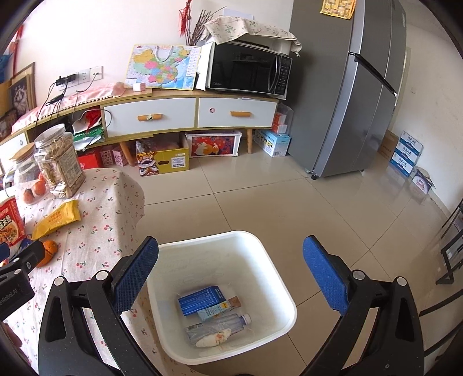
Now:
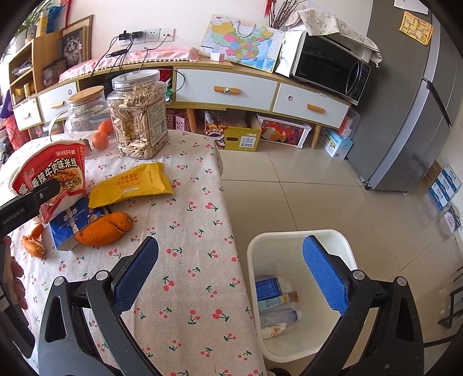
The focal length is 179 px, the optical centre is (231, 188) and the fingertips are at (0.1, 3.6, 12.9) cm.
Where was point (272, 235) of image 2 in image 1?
[174, 244]
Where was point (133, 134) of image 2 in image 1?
[56, 180]
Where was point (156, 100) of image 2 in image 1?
[65, 149]
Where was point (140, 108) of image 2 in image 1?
[53, 159]
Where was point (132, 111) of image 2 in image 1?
[50, 162]
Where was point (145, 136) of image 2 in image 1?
[63, 180]
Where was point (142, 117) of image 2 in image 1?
[57, 166]
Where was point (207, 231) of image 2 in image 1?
[102, 247]
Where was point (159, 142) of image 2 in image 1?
[76, 182]
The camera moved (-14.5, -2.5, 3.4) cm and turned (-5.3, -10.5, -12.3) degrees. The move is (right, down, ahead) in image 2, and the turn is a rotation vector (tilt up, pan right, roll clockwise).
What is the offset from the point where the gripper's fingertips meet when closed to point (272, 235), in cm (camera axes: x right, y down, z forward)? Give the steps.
Same point in image 1: (174, 244)
Lens distortion: too large to triangulate
Depth ≈ 29.4 cm
Right of the camera ≈ 7.0 cm
Down from the camera ≈ 7.9 cm
Offset = (right, down, depth) − fingertips = (7.0, 7.9, 29.4) − (0.1, 3.6, 12.9) = (6.9, 4.3, 16.5) cm
Is that point where the fingertips would close? no
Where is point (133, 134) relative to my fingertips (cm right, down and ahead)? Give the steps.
Same point in image 1: (56, 180)
Lens distortion: too large to triangulate
Depth ≈ 27.0 cm
Right of the camera ≈ -17.2 cm
Down from the camera ≈ -9.5 cm
Offset = (right, down, depth) − fingertips = (-17.2, -9.5, 27.0) − (0.1, 3.6, 12.9) = (-17.3, -13.1, 14.1) cm
Is that point where the fingertips would close? no
